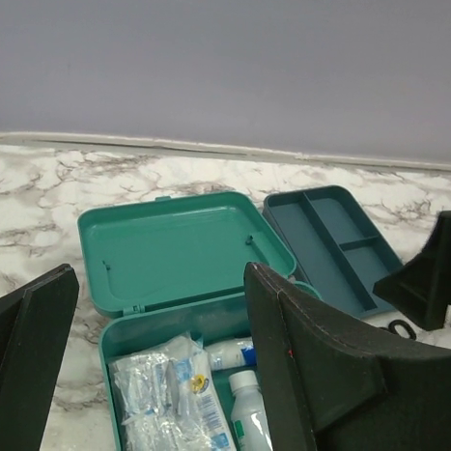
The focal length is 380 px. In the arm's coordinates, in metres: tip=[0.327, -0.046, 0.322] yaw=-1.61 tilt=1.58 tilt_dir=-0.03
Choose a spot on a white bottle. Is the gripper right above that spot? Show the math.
White bottle: pixel (248, 417)
Spot straight below the gripper: (136, 420)
Gap right in the image ≈ 0.110 m
Gap up in the image ≈ 0.011 m
Image right, in the arm's axes = (cos(yaw), sin(yaw)) = (cos(-1.61), sin(-1.61)) = (-0.039, -0.999)
Image up, in the arm's axes = (-sin(yaw), cos(yaw)) = (0.999, -0.039)
Move = gap right × image right + gap up × image up = 0.110 × (-0.039, -0.999) + 0.011 × (0.999, -0.039) = (0.007, -0.110) m
Goal = tip + move = (0.327, -0.046) + (0.007, -0.110) = (0.334, -0.156) m
Distance to move = √(0.007² + (-0.110)²) = 0.110 m
Lined up (within 0.02 m)? 0.110 ≥ 0.02, so no
